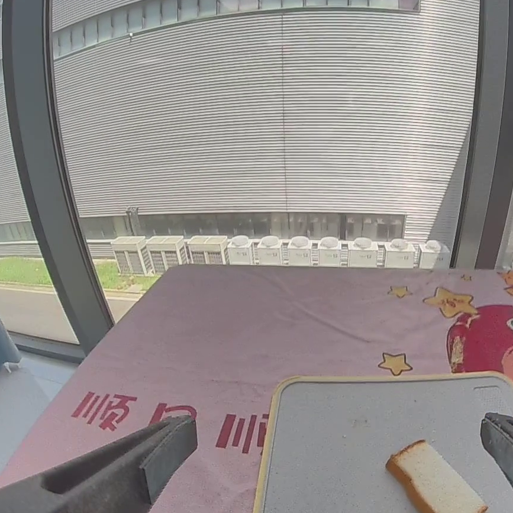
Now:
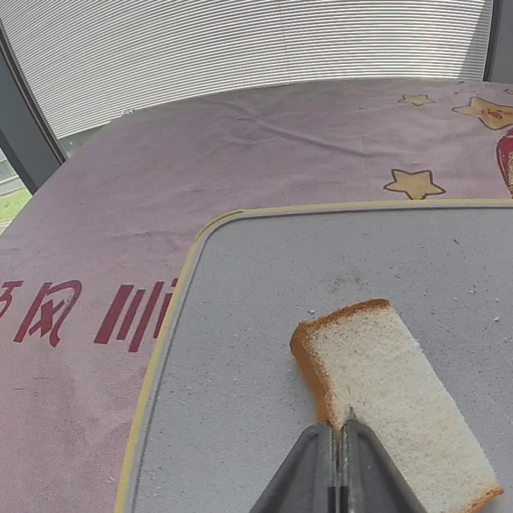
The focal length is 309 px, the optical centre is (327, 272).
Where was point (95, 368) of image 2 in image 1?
[220, 461]
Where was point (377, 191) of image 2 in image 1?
[374, 368]
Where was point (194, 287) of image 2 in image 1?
[279, 419]
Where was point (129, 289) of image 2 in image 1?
[233, 417]
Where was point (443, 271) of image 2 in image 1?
[408, 417]
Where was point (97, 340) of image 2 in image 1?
[218, 445]
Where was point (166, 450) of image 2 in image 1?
[278, 500]
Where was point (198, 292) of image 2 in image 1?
[282, 423]
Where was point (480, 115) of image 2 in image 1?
[440, 305]
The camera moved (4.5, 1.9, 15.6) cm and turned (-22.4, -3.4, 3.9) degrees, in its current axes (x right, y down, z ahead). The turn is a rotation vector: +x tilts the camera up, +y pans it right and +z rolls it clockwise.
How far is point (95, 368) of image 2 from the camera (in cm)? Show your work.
In image 1: (220, 461)
Lens distortion: too large to triangulate
Depth ≈ 12.3 cm
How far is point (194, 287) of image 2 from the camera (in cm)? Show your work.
In image 1: (279, 419)
Lens distortion: too large to triangulate
Depth ≈ 14.6 cm
